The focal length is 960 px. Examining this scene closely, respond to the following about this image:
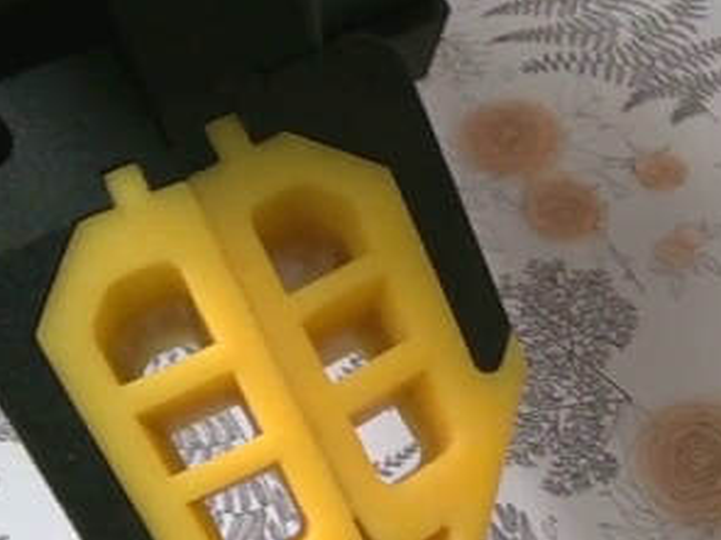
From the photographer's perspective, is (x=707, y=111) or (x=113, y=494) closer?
(x=113, y=494)

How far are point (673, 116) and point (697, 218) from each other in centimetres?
5.2

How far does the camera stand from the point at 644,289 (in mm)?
309

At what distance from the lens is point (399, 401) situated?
0.114 metres

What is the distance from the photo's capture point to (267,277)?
102 mm

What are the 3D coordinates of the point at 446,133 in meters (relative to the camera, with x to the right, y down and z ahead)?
(0.033, -0.052, 0.367)

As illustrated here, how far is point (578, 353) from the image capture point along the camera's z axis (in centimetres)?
29.7

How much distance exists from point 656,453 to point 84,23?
0.221 metres

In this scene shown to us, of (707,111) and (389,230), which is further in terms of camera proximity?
(707,111)

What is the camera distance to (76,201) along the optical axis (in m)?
0.099

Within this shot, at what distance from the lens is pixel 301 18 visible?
10.1 cm

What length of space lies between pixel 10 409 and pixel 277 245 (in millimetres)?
32

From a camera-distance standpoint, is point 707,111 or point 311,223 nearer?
point 311,223

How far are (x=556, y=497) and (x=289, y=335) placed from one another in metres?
0.187

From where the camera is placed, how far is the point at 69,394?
99 mm

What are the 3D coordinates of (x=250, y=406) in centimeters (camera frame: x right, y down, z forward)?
(-1.1, 1.4, 10.2)

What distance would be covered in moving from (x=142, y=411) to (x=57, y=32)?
3.9 cm

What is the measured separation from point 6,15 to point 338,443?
0.180ft

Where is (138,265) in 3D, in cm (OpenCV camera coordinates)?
(-2.2, 0.0, 10.0)

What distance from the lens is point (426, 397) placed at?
0.365ft

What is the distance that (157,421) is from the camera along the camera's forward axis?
10.4cm
